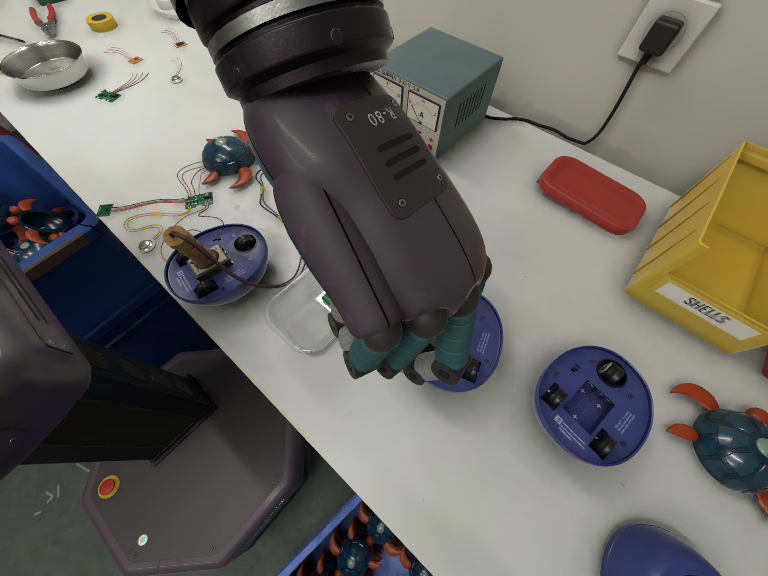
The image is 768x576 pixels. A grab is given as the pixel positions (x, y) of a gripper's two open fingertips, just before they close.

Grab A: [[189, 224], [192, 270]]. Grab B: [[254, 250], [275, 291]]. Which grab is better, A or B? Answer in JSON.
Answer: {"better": "A", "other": "finger_hits_object"}

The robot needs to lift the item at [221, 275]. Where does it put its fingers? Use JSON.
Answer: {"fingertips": [[161, 261], [199, 226]]}

